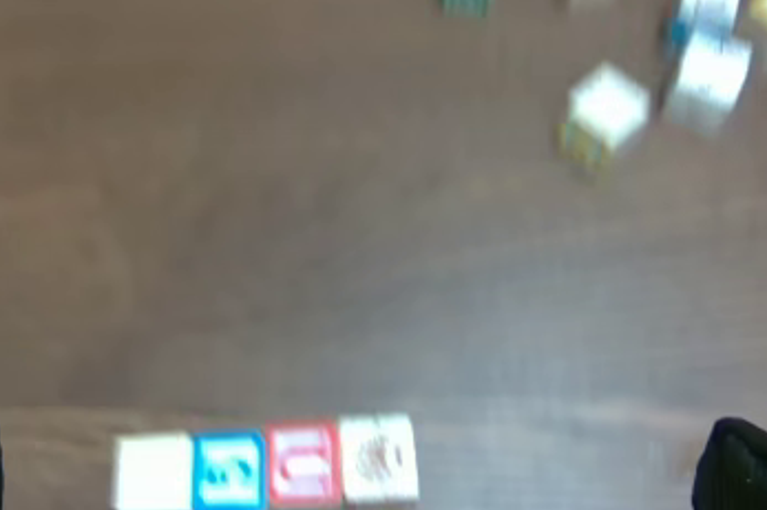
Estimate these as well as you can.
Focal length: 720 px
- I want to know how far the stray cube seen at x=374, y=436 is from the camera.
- Looks like 29.0cm.
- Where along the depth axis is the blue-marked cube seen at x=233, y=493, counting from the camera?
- It's 28.4cm away.
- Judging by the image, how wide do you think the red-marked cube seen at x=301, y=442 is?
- That'd be about 2.7cm.
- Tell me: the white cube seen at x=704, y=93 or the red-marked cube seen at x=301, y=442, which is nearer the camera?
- Pretty sure it's the red-marked cube.
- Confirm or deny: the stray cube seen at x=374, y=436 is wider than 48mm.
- no
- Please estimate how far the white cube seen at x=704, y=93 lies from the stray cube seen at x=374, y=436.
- ~24.6cm
